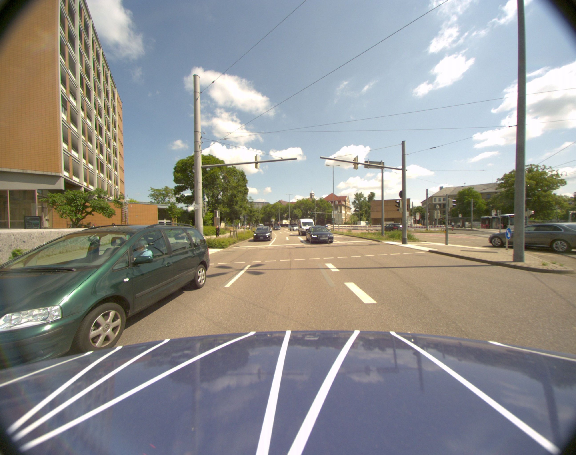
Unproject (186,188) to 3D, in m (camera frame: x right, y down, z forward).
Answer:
(-28.88, -11.48, 56.94)

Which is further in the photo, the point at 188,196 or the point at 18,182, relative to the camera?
the point at 188,196

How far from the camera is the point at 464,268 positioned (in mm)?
7232

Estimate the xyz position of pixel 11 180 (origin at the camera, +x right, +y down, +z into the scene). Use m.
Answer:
(-30.25, -5.39, 22.04)

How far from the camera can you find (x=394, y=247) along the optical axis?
45.6ft

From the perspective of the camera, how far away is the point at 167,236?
4480mm

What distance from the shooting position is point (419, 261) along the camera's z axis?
350 inches

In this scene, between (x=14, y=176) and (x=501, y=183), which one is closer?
(x=14, y=176)

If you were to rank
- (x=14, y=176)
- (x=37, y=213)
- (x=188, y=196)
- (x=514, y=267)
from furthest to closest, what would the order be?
(x=188, y=196) → (x=37, y=213) → (x=14, y=176) → (x=514, y=267)

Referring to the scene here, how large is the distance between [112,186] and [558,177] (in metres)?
128

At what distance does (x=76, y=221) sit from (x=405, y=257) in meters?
34.7

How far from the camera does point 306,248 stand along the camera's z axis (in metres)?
14.7

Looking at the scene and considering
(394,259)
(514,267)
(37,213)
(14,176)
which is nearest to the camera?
(514,267)

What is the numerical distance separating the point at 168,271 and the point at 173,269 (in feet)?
0.77

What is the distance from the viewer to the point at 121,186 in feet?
183

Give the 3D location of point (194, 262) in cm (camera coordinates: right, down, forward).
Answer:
(-241, 85, 518)

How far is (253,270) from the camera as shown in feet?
26.4

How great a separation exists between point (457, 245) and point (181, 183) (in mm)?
53390

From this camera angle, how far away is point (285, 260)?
34.0ft

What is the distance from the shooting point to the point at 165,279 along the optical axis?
3.87 meters

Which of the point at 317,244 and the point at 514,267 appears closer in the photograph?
the point at 514,267

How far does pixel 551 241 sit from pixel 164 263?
16.4 m

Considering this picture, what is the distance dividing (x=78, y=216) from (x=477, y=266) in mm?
36145
